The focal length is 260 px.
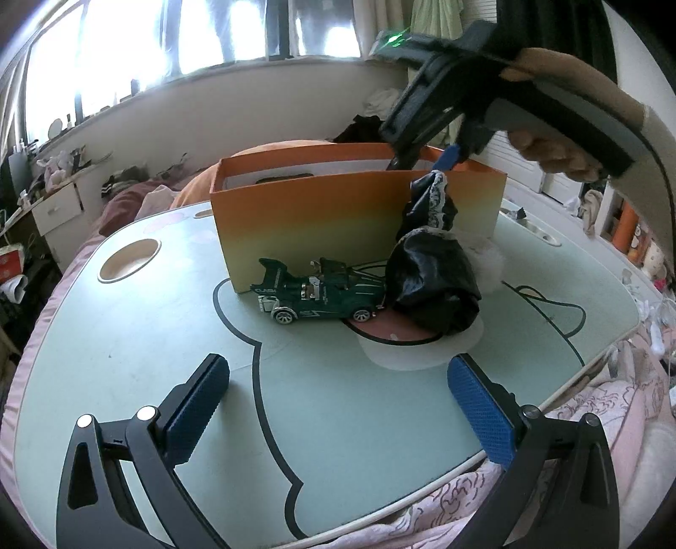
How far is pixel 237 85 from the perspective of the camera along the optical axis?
1.021m

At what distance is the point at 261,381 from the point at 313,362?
2.7 cm

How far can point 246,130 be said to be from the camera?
3.910 ft

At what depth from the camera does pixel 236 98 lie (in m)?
1.064

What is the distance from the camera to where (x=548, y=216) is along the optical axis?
2.428 ft

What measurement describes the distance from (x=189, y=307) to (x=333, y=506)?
141 millimetres

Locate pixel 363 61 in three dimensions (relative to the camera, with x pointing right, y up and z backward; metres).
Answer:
(0.148, 1.284, -1.090)

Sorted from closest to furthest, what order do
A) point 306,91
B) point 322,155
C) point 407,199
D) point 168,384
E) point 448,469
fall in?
point 448,469, point 168,384, point 407,199, point 322,155, point 306,91

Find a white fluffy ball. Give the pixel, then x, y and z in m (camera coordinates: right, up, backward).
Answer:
[490,266], at (0.096, 0.010, -0.143)

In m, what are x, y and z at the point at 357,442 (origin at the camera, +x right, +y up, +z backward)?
(0.008, -0.065, -0.090)

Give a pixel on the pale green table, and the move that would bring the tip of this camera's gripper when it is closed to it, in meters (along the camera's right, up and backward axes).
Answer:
(127, 338), offset (-0.136, -0.001, 0.007)

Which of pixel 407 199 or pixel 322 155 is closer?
pixel 407 199

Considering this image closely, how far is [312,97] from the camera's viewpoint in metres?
1.182

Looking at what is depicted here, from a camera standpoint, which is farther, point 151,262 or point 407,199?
point 151,262

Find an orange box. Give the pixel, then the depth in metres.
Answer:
(338, 203), 0.143 metres

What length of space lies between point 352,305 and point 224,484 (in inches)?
4.18

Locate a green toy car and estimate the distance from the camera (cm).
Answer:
[317,296], 13.2 cm

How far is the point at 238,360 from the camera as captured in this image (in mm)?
121

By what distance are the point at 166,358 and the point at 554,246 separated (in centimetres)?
37.9

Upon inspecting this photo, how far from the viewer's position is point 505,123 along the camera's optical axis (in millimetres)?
118

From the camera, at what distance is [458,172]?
0.517 ft
